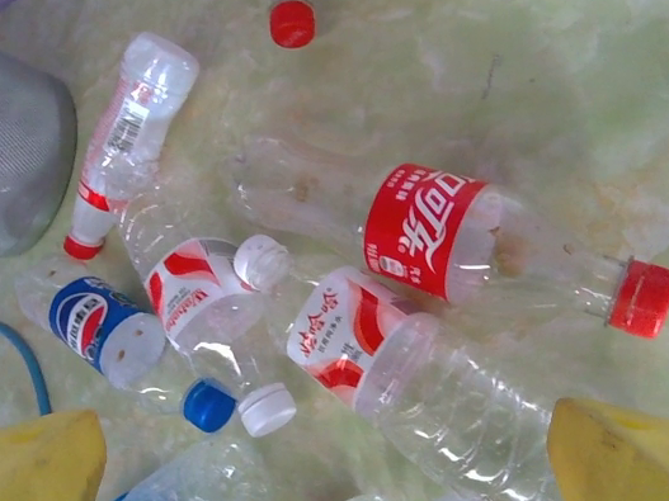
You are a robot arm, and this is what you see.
The red label @ 433,228 has a depth from the camera of 226 mm.
The point at 255,403 and the point at 23,227 are 338 mm apart.
From the lens, the point at 146,75 is about 357 mm away.
The direct distance between the red label @ 433,228 and the point at 632,10 works out to 157 mm.
Measured from the camera, the point at 615,468 is 76 mm away.
The distance between the camera and the point at 23,227 comes out to 469 mm.
The distance between the camera and the point at 616,350 comes out to 238 mm.
